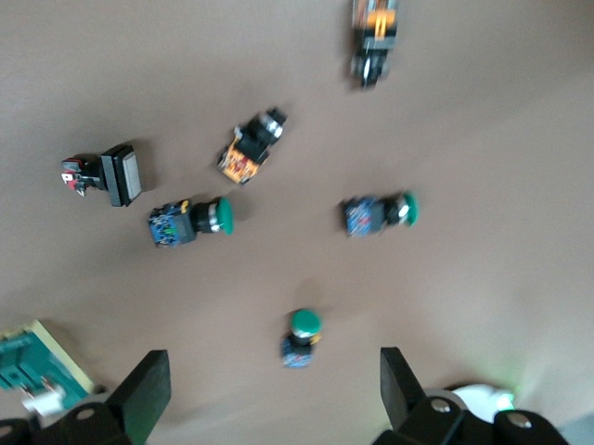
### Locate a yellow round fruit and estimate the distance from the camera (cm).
I can't spot any yellow round fruit.

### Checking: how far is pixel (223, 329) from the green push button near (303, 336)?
10.4 cm

